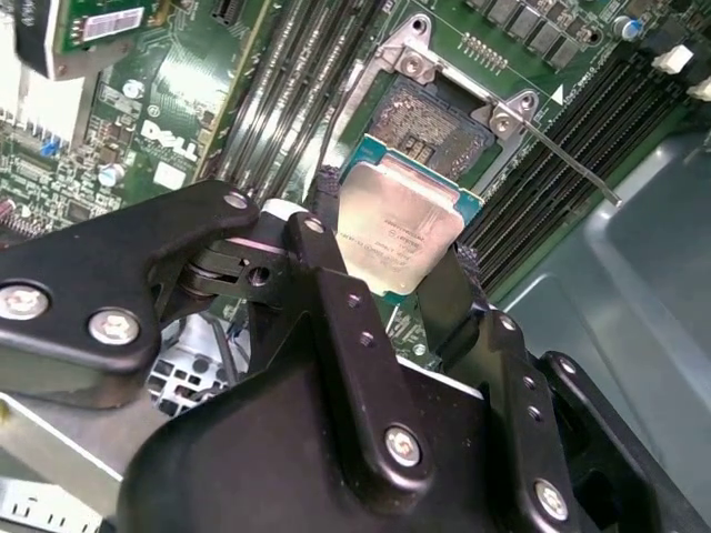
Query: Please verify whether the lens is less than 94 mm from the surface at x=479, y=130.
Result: no
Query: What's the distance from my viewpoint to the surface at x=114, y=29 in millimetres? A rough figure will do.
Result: Seen from the camera, the surface at x=114, y=29 lies at a depth of 136 mm.
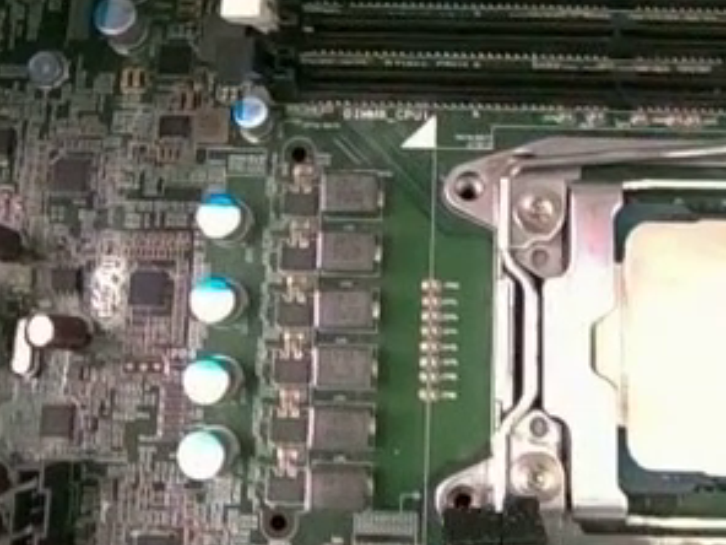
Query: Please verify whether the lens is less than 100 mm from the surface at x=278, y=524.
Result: no
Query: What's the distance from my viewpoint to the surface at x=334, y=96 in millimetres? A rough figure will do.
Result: Seen from the camera, the surface at x=334, y=96 lies at a depth of 181 mm.
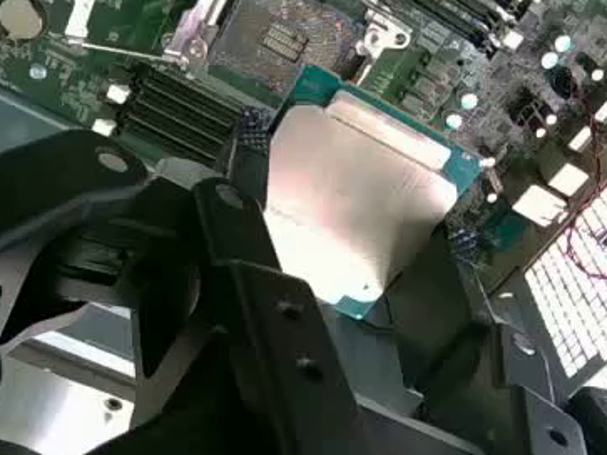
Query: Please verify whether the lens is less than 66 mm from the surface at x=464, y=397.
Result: no
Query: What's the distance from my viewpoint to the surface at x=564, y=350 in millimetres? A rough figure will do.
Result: Seen from the camera, the surface at x=564, y=350 lies at a depth of 297 mm.
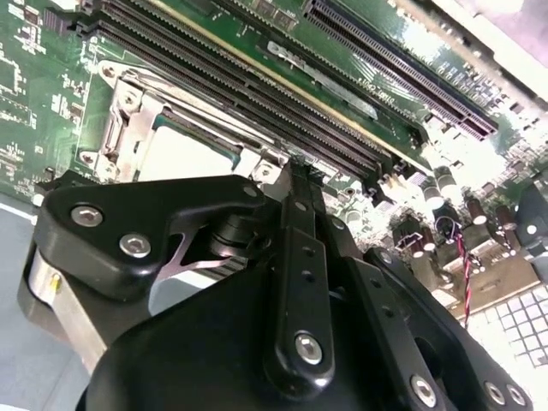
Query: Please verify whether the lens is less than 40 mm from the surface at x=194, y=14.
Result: no
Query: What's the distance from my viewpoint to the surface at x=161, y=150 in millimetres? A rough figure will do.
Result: Seen from the camera, the surface at x=161, y=150 lies at a depth of 162 mm.
